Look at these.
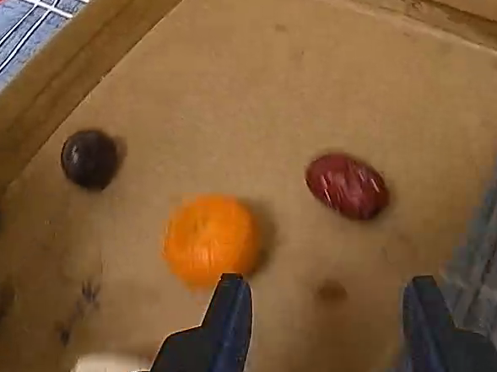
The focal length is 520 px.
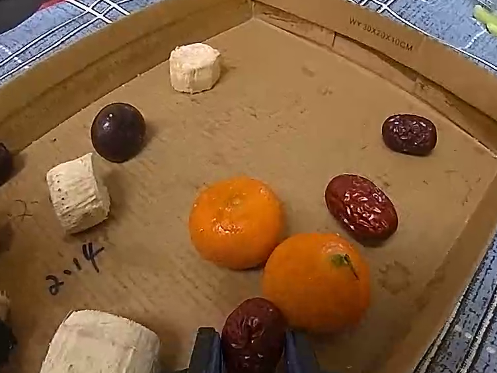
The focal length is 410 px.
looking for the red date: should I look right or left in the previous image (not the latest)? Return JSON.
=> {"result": "right"}
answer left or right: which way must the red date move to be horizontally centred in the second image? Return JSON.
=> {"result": "left"}
